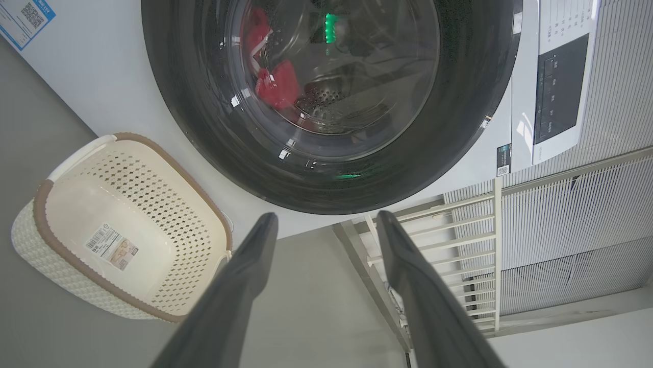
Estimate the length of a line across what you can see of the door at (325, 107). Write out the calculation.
Physical size ≈ 48.3 cm
Edges: (168, 107), (497, 107)
Size in pixels = 497 - 168 = 329 px
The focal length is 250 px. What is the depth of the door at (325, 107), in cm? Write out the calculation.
Distance = focal length × physical size / size in pixels = 250 × 48.3 / 329 = 36.7 cm
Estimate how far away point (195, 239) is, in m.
0.56
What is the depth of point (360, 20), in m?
0.38
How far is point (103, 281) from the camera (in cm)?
32.3
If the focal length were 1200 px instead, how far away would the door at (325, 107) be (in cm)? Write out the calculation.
Distance = focal length × physical size / size in pixels = 1200 × 48.3 / 329 = 176.2 cm
